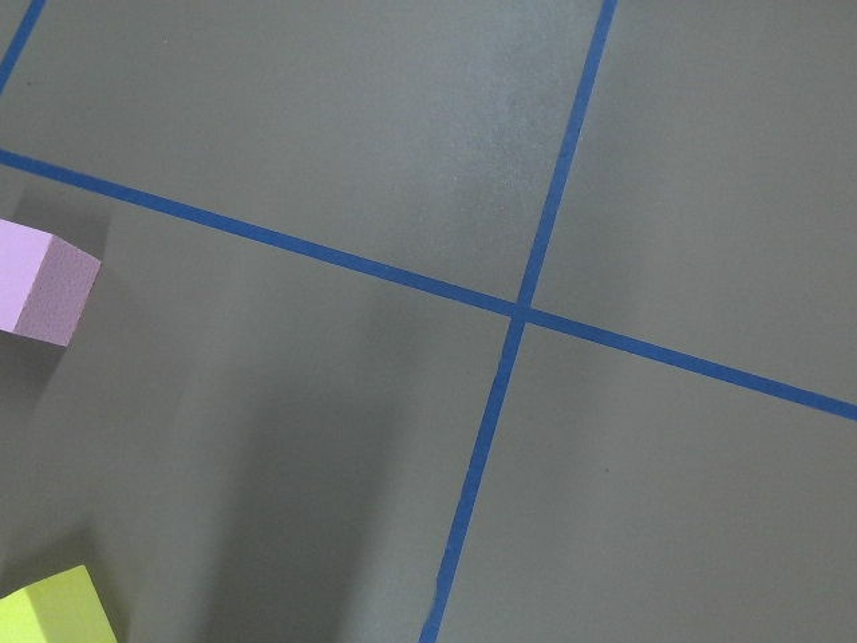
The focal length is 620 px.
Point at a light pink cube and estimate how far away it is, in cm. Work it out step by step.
Location: (46, 275)
Edges: (22, 336), (52, 234)
Apparent size = sqrt((52 - 22)**2 + (336 - 234)**2) = 106 px
Actual size ~ 6.1 cm
Distance from the camera = focal length * actual size / apparent size = 620 * 6.1 / 106 = 35.7 cm
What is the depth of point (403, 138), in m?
0.437
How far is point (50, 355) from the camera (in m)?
0.403
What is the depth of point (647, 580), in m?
0.389
